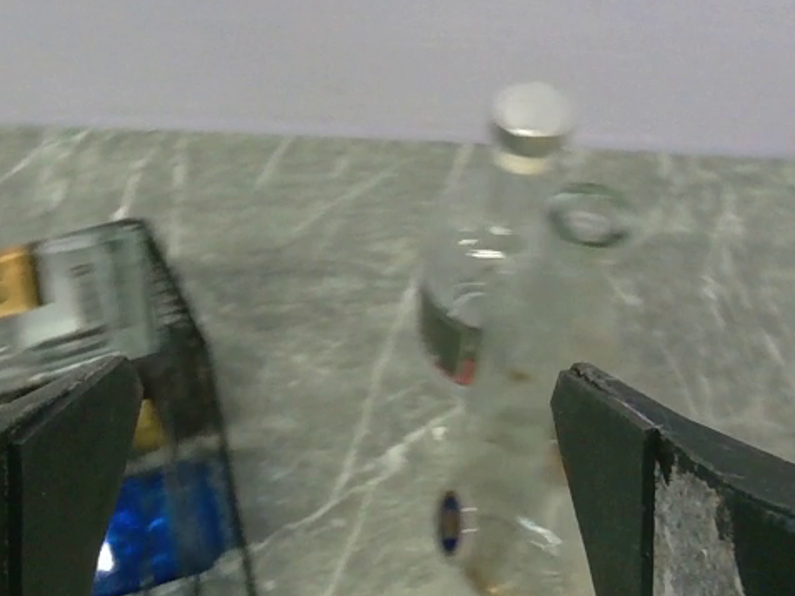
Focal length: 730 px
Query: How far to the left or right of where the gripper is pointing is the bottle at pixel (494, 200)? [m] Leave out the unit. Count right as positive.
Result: 0.065
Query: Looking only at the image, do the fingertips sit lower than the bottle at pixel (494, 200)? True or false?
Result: True
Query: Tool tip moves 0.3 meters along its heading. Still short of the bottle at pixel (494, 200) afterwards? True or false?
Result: False
